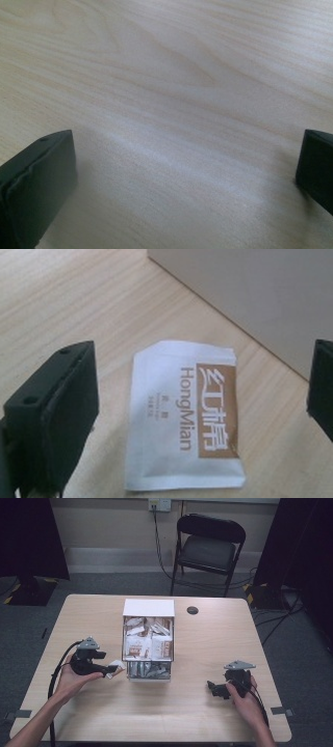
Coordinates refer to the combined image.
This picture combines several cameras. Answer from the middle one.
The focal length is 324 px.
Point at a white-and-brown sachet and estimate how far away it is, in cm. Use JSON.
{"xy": [185, 415], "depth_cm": 14.3}
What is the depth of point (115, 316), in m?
0.171
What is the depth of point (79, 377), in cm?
8.4
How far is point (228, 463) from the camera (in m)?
0.134
